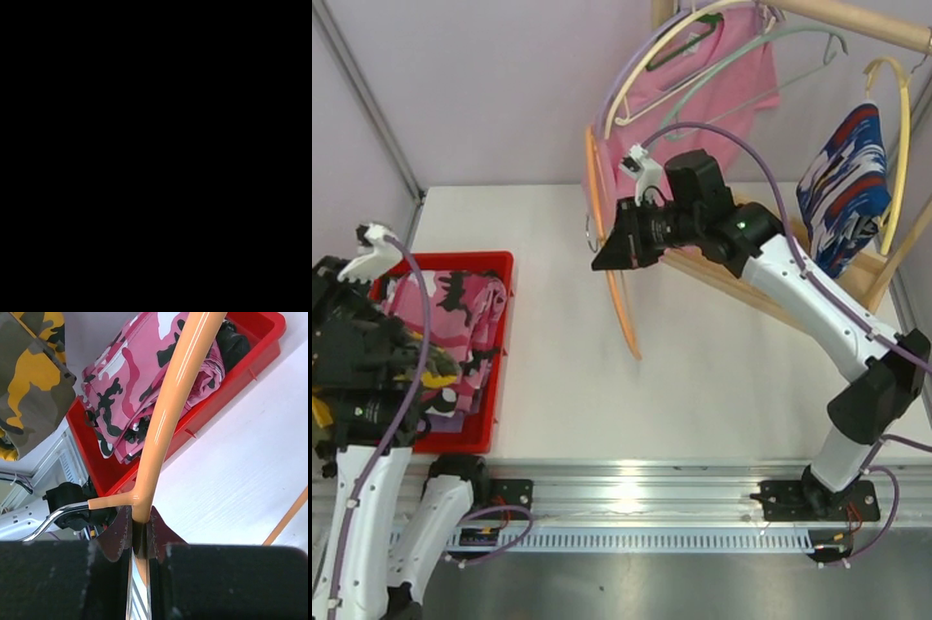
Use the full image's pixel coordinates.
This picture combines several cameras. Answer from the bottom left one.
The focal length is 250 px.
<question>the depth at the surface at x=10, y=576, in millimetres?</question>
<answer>approx. 34 millimetres</answer>
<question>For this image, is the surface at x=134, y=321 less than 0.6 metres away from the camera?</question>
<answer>yes</answer>
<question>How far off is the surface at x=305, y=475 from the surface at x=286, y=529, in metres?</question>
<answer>approx. 0.083 metres</answer>
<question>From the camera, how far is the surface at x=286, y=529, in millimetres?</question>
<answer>approx. 376 millimetres</answer>
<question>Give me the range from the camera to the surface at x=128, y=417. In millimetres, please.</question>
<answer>approx. 418 millimetres</answer>
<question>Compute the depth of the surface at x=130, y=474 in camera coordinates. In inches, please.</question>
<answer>approx. 18.7 inches</answer>
